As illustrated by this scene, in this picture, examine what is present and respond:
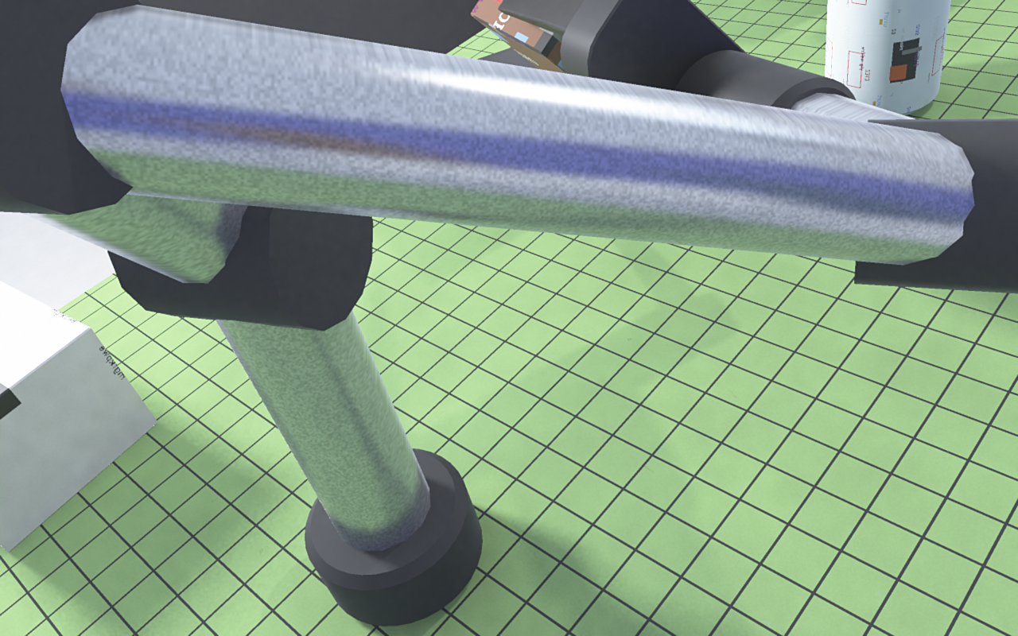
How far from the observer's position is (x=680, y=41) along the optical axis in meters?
0.36

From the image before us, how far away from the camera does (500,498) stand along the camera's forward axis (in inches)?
15.04

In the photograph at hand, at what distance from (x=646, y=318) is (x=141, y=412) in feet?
0.89

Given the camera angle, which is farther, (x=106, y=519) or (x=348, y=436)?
(x=106, y=519)

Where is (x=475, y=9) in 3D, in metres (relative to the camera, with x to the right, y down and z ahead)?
(-0.021, -0.188, 0.525)

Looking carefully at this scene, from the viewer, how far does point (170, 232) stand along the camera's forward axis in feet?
0.69

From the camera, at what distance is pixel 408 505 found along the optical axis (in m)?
0.33

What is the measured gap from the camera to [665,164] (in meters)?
0.21

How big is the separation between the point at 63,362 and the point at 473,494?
207 millimetres

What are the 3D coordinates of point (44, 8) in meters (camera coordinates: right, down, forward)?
(-0.085, -0.057, 0.159)

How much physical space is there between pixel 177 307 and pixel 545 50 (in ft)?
0.94

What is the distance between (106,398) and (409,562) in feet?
0.68

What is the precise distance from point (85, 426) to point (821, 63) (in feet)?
1.70

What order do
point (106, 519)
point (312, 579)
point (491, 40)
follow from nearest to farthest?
point (312, 579)
point (106, 519)
point (491, 40)

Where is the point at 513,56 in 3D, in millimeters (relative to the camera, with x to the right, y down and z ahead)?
(4, -211, 696)

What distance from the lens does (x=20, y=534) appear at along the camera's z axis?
1.375 ft

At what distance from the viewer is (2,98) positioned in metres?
0.15

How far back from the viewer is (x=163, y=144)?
0.17m

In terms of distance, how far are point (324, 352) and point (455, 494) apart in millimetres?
102

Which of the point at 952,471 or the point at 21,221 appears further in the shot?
the point at 21,221

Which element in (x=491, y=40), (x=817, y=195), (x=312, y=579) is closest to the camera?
(x=817, y=195)

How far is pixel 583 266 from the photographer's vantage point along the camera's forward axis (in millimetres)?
491
